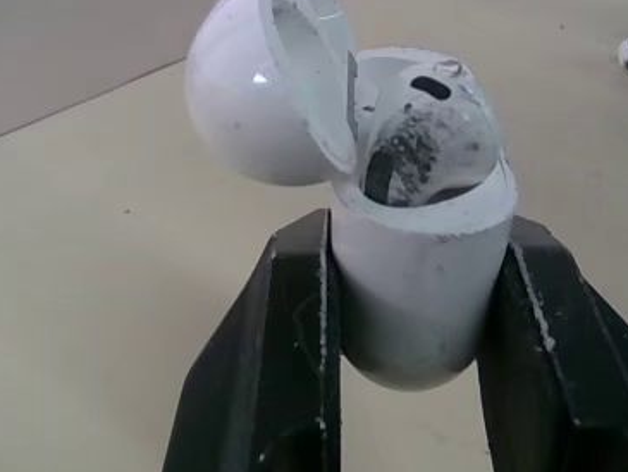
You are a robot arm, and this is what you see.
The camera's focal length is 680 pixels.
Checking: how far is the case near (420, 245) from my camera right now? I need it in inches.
2.6 in
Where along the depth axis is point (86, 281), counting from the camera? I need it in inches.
7.3 in
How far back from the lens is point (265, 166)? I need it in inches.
2.6 in
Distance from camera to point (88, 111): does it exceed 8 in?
yes
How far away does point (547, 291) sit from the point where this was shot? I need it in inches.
2.8 in
